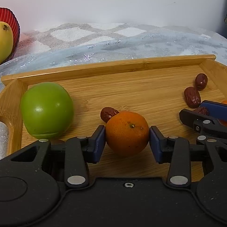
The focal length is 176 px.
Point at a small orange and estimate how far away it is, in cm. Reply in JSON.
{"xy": [127, 133], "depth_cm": 13.6}
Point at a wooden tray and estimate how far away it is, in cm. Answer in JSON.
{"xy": [106, 71], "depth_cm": 26.2}
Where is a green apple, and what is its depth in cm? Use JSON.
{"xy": [47, 112], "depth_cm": 14.6}
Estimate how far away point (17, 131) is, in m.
0.169
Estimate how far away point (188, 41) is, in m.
0.423
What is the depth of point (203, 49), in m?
0.410
